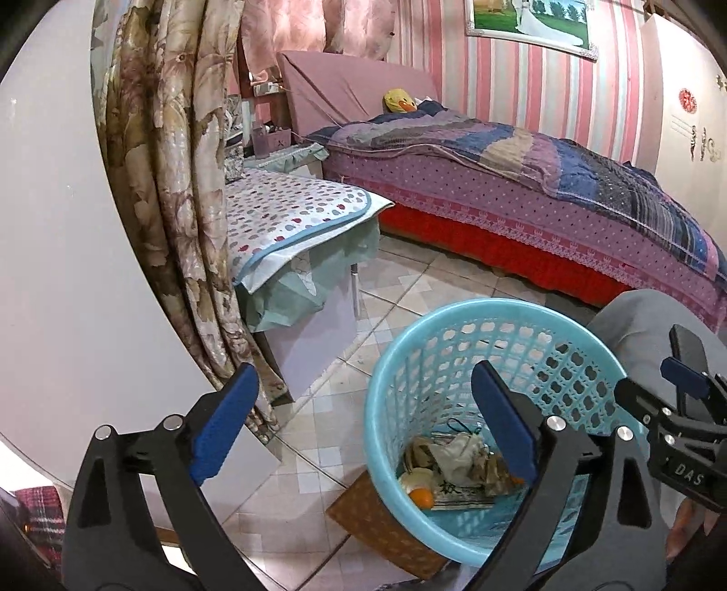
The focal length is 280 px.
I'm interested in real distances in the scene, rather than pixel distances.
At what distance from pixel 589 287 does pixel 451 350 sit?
3.179 feet

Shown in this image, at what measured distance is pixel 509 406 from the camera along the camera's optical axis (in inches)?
2.98

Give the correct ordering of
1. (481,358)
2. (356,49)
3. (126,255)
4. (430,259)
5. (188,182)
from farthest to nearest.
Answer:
(356,49)
(430,259)
(481,358)
(188,182)
(126,255)

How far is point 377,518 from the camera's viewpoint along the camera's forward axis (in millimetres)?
277

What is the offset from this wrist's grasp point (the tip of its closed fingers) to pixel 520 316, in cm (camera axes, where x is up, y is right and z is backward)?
(0.7, 16.2, -12.8)

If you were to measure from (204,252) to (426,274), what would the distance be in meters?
0.954

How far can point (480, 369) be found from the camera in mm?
99

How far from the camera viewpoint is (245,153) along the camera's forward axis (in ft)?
3.741

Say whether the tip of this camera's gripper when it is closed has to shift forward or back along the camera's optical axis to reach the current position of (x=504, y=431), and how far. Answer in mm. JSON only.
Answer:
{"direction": "back", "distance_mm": 55}

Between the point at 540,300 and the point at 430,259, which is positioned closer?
the point at 540,300

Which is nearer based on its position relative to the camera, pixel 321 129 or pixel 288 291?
pixel 288 291

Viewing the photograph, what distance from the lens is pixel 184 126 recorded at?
0.676 ft

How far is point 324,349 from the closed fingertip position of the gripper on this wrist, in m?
0.642

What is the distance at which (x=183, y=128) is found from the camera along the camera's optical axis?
0.207 meters

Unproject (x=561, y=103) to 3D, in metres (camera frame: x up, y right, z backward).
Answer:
(1.745, 1.857, -1.692)

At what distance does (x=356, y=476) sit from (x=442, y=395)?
403 millimetres

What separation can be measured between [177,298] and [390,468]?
0.321 metres

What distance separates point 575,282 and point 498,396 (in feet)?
3.665

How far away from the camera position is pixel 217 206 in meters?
0.279

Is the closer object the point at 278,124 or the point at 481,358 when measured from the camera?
the point at 481,358

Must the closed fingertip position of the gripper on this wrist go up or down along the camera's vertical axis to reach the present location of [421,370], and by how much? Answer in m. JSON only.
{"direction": "down", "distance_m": 0.045}

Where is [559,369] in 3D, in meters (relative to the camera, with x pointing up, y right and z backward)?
(-0.088, 0.215, -0.245)

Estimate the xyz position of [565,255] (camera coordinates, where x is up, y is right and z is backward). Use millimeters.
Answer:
(127, 750, -845)

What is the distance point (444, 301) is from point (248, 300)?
0.754 m

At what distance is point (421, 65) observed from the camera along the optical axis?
2.183 metres

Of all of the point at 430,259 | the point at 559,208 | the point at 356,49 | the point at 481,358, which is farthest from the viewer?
the point at 356,49

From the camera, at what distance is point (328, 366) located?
0.793 metres
